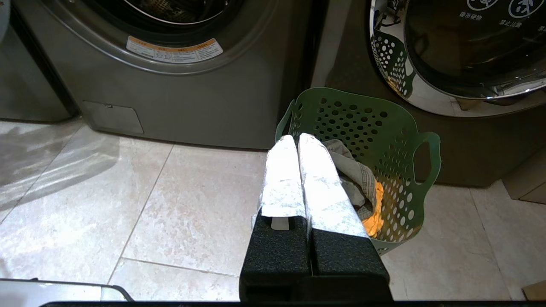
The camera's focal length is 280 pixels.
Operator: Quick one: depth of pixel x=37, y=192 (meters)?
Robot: 0.787 m.
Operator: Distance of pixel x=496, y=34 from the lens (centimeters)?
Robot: 53.7 cm, roughly.
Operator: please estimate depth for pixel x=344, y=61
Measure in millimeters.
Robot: Around 626 mm.
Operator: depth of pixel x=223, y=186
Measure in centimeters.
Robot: It's 84.8 cm away.
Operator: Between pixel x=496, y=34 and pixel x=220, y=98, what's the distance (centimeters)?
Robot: It's about 63.0 cm.
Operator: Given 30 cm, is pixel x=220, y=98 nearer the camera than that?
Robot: no
